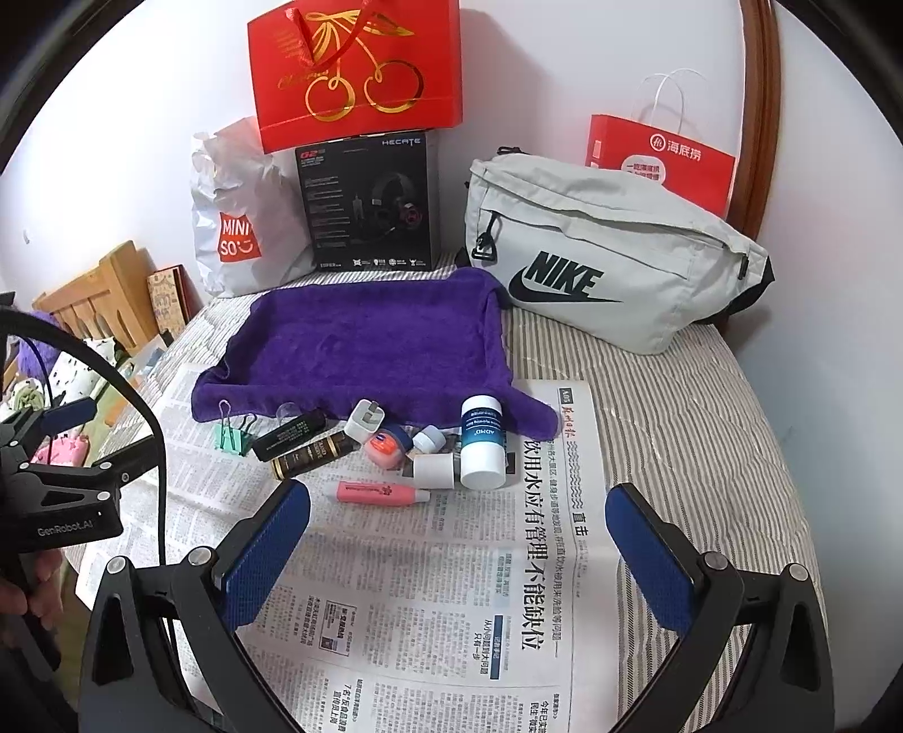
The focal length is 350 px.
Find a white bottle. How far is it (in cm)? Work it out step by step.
Pixel: (481, 413)
Endpoints: (483, 395), (483, 490)
Apparent size = 490 - 395 = 95 px
Physical size ≈ 8.1 cm
Distance = focal length × physical size / apparent size = 350 × 8.1 / 95 = 29.8 cm
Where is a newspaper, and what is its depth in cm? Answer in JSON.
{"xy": [462, 612], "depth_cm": 20.2}
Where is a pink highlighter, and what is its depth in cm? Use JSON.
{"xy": [353, 492], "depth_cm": 26.1}
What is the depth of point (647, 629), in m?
0.18
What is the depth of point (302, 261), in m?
0.54
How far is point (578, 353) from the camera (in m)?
0.40
